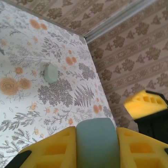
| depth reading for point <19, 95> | 35.6 centimeters |
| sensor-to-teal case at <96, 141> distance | 7.2 centimeters |
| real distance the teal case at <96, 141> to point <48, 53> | 46.4 centimeters |
